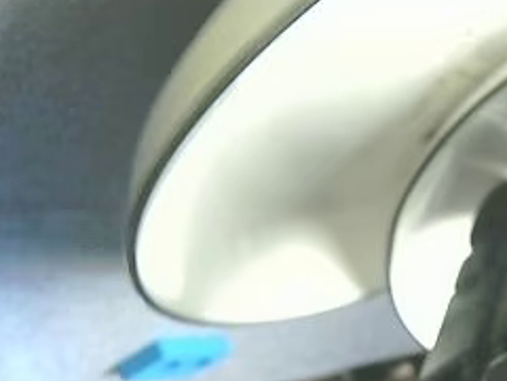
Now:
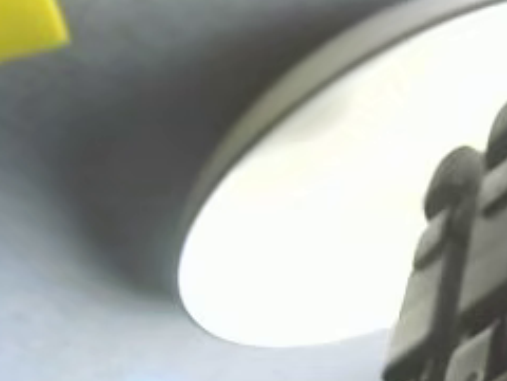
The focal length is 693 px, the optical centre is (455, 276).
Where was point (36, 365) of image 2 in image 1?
[19, 339]
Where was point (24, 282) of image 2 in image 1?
out of view
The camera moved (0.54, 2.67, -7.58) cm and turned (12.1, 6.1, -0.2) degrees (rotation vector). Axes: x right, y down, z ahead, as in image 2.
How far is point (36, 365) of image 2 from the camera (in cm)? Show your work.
Match in image 1: (19, 339)
Lens distortion: small
Without the rotation = (19, 339) rotated by (-12.1, -6.1, 0.2) degrees = (-116, 502)
Shift in x = -116 − 36 = -152 px
Pixels from centre = -116 − 455 = -571 px
Depth = (focal length × move right − pixels from centre × move ahead) ÷ shift = (693 × 0.54 − (-571) × (-7.58)) ÷ (-152) = (374.22 − 4328.18) ÷ (-152) = -3953.96 ÷ (-152) = 26.0 cm
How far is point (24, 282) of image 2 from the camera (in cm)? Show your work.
Match in image 1: out of view, so can't triangulate
Estimated depth ≈ 21.4 cm
